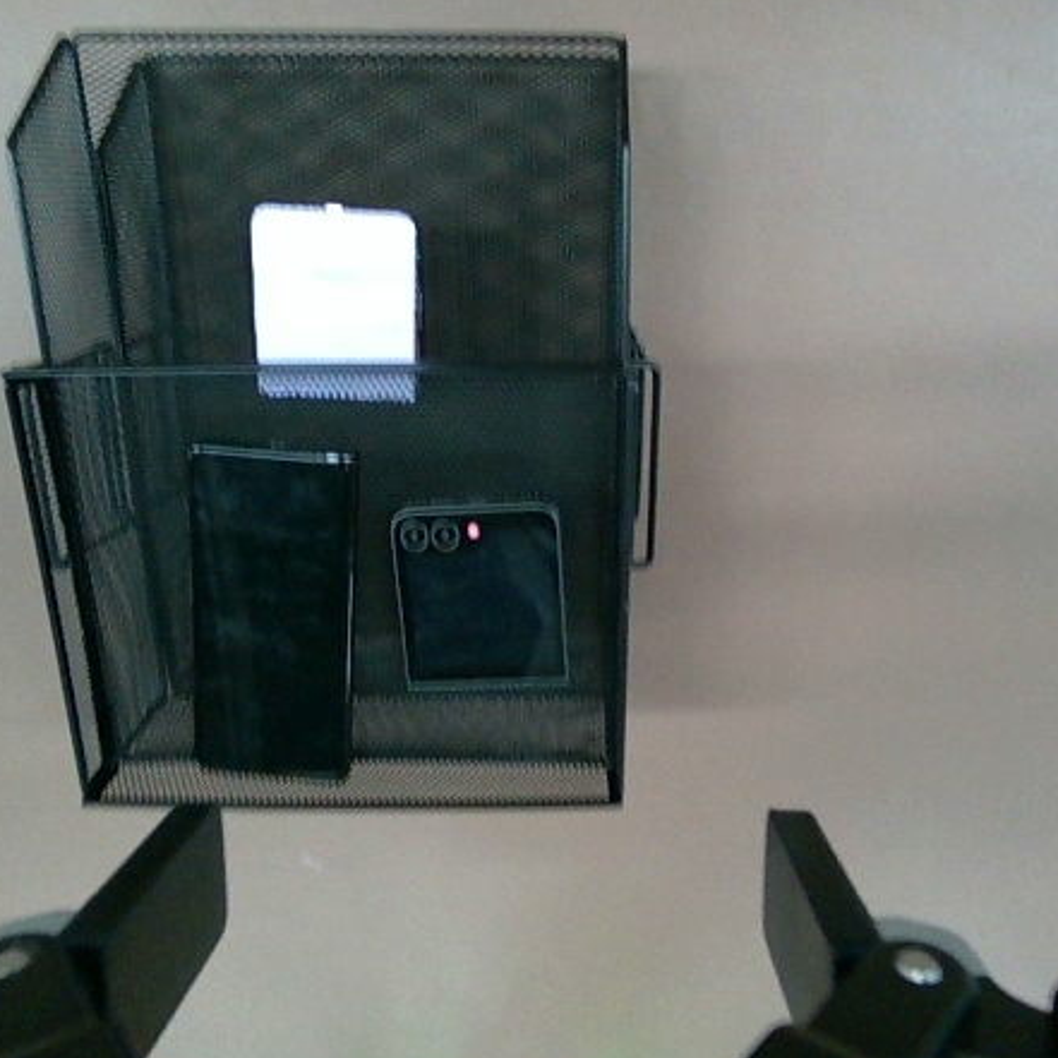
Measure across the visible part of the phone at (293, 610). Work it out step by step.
Actual size ≈ 6.9 cm
Opposite edges: (194, 608), (350, 612)
Apparent size = √((350 − 194)² + (612 − 608)²) = 156 px
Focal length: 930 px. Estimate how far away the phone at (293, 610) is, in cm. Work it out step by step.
Depth = focal length × actual size ÷ apparent size = 930 × 6.9 ÷ 156 = 41.1 cm
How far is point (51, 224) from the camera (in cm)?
38.6
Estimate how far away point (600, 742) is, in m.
0.454
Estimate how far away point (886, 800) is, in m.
0.588
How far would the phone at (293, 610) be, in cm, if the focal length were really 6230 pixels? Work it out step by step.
Depth = focal length × actual size ÷ apparent size = 6230 × 6.9 ÷ 156 = 275.6 cm
